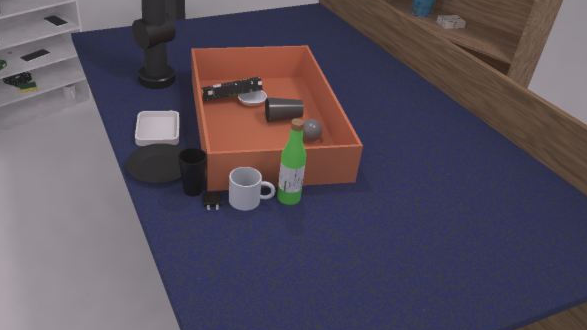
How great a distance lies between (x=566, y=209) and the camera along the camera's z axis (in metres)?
1.481

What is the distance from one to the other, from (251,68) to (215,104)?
0.723 ft

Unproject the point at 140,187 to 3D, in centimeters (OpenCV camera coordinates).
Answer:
(-39.9, 5.9, 137.8)

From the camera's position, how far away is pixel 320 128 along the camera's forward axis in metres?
1.584

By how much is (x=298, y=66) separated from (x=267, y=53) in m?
0.126

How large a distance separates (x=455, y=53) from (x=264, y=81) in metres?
0.639

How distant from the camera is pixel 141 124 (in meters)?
1.604

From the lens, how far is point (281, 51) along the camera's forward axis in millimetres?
1856

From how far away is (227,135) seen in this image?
160.0cm

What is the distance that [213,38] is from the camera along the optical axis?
7.029 ft

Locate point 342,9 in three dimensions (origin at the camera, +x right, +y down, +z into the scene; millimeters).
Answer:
(211, -679, 2389)

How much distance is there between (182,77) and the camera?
1.866 metres

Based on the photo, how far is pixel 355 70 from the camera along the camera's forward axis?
201.8 centimetres

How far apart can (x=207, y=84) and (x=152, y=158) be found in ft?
1.491

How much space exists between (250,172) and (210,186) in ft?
0.368

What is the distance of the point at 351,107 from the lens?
5.910 feet

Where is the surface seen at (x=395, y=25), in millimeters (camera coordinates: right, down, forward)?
(382, -528, 2094)
